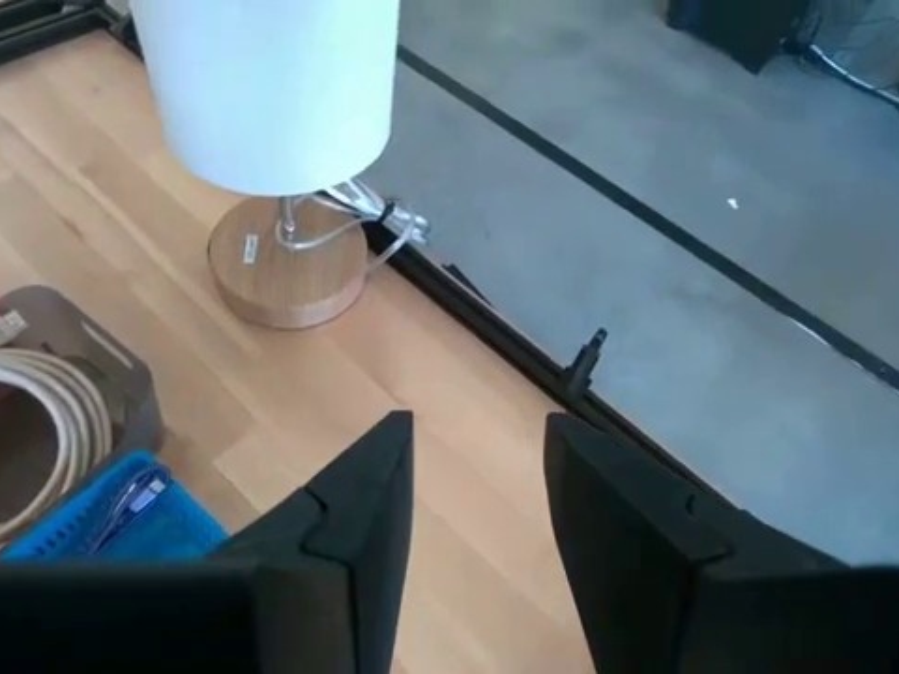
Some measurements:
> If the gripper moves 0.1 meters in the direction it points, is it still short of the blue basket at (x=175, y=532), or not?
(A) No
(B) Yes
(B) Yes
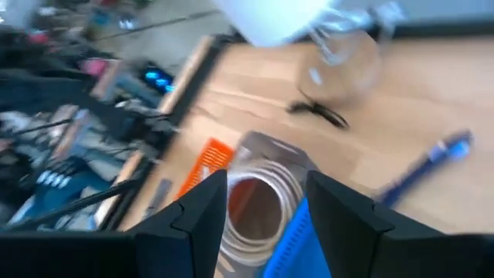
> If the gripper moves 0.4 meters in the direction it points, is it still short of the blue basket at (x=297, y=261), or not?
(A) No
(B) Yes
(A) No
